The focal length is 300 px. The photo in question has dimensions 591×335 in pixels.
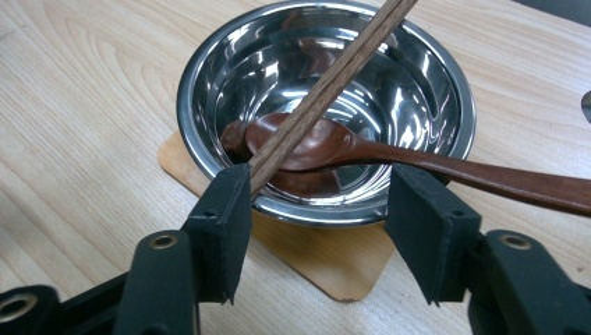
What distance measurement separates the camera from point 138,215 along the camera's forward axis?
163 mm

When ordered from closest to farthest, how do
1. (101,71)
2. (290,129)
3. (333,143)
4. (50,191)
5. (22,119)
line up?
(290,129)
(333,143)
(50,191)
(22,119)
(101,71)

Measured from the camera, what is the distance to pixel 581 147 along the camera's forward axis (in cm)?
18.4

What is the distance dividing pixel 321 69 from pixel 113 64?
0.152 meters

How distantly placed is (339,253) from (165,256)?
10.2cm

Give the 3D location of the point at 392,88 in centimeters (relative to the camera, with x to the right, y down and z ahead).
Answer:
(5.6, -4.5, 17.1)

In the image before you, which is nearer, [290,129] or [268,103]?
[290,129]

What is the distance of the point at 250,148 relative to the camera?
0.518ft

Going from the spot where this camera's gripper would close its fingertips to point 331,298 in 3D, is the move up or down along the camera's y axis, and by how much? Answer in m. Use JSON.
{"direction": "down", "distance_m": 0.055}

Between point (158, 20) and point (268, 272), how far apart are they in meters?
0.218

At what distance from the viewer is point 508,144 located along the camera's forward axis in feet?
0.607

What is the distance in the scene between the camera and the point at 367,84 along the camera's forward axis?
0.591 ft

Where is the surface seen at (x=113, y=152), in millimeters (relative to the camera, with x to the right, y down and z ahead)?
(-109, -9, 182)

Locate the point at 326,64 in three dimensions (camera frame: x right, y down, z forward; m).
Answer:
(0.020, -0.062, 0.185)

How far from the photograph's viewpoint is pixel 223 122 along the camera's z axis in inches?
6.23

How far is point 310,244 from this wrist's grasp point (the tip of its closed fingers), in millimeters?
50

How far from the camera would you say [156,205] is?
165 millimetres

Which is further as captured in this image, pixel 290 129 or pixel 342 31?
pixel 342 31

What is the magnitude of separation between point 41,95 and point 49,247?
11.3cm

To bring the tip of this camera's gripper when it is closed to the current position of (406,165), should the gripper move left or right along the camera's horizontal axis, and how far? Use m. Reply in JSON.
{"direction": "right", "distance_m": 0.026}

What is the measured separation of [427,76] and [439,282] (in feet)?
0.384

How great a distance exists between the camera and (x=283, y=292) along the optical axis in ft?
0.471

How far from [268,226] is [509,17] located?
0.260 m

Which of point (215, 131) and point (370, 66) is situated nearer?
point (215, 131)

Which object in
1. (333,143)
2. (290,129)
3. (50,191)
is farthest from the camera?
(50,191)

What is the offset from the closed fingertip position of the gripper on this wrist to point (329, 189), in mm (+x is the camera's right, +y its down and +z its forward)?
(9, 5, 45)

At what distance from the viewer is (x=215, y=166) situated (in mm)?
119
